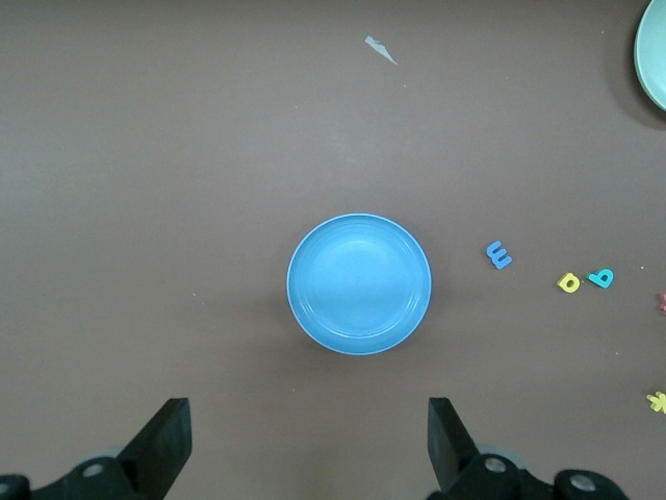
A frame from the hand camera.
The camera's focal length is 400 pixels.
The blue plate seen at [359, 286] — how wide is it in reality? Answer in a sentence.
=> The span of the blue plate seen at [359, 286] from edge to edge is 19.5 centimetres.
